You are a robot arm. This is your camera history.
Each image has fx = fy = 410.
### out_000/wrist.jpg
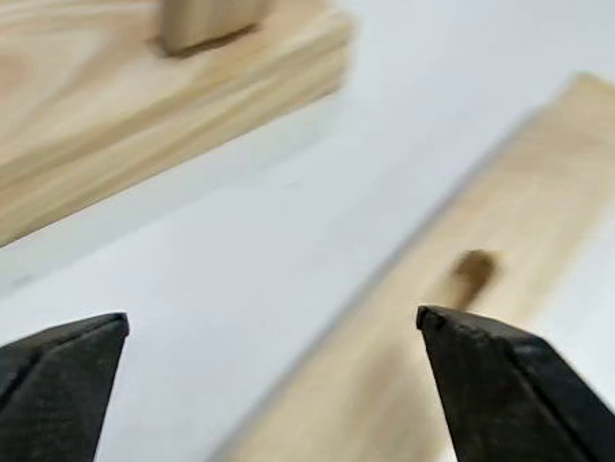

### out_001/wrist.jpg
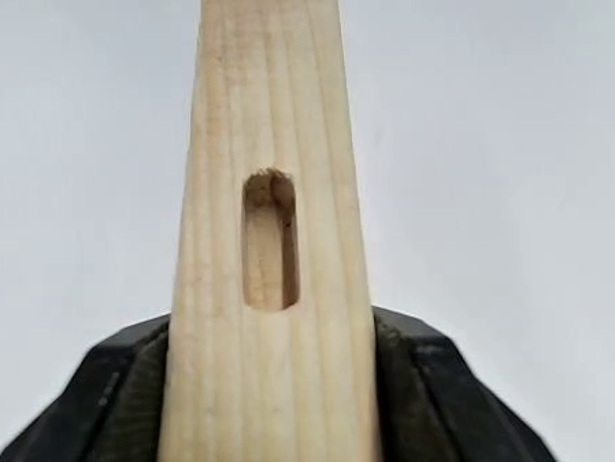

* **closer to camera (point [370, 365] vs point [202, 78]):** point [370, 365]
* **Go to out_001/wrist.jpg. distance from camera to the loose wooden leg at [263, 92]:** 4.2 in
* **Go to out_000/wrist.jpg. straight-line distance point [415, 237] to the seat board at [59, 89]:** 5.3 in
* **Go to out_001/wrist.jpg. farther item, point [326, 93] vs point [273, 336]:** point [326, 93]
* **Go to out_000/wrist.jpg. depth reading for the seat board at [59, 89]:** 5.6 in
